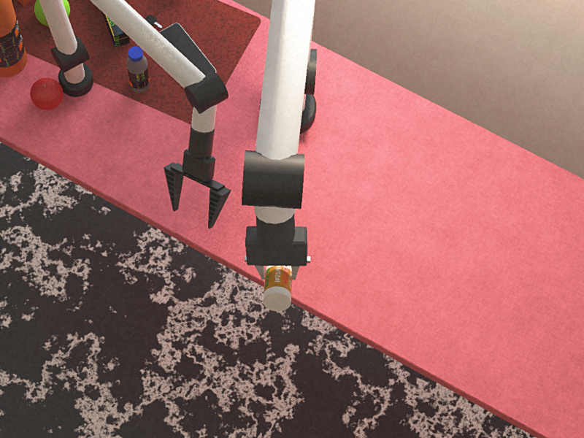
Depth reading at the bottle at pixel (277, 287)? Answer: Approx. 225 cm
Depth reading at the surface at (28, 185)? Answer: Approx. 346 cm
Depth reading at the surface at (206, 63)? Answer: Approx. 275 cm
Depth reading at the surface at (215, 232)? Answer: Approx. 259 cm
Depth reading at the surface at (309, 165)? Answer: Approx. 266 cm
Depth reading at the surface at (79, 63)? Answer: Approx. 262 cm
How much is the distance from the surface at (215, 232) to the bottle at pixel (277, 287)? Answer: Approx. 38 cm
